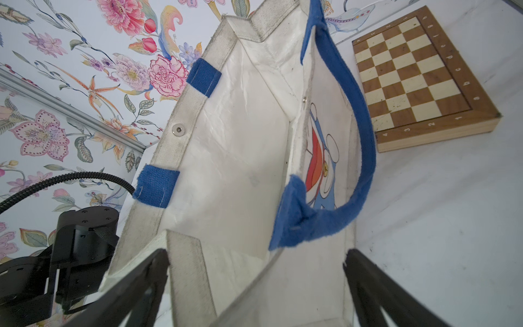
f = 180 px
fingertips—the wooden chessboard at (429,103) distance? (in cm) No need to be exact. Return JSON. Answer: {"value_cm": 31}
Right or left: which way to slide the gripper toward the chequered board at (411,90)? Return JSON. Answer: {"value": "right"}
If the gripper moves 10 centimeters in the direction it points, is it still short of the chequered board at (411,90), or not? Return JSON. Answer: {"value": true}
